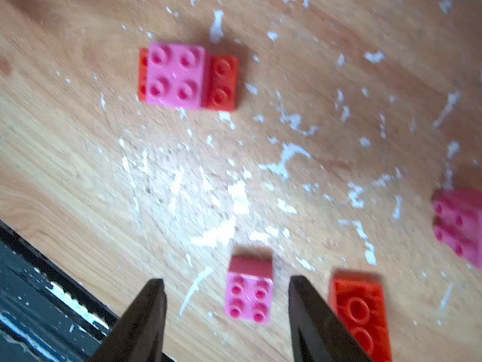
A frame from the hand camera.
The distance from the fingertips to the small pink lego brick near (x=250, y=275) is 8 cm.
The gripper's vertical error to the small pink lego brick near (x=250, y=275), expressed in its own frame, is 6 cm down.
